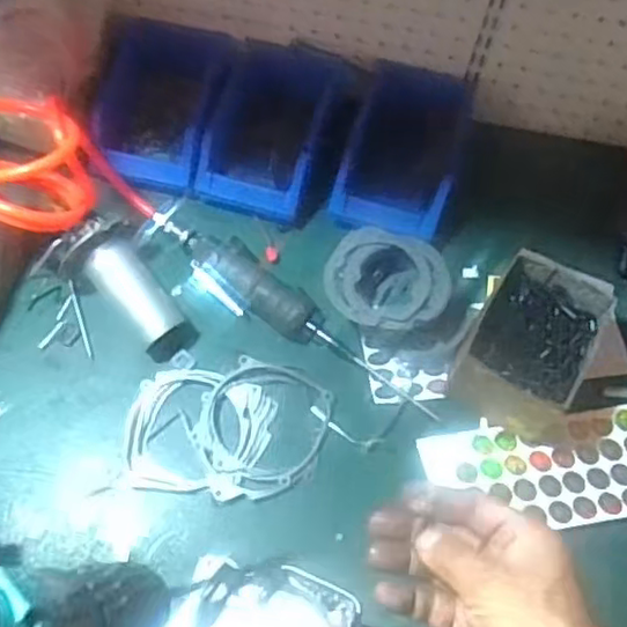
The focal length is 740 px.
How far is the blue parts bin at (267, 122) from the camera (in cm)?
80.4
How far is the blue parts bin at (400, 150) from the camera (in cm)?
78.8
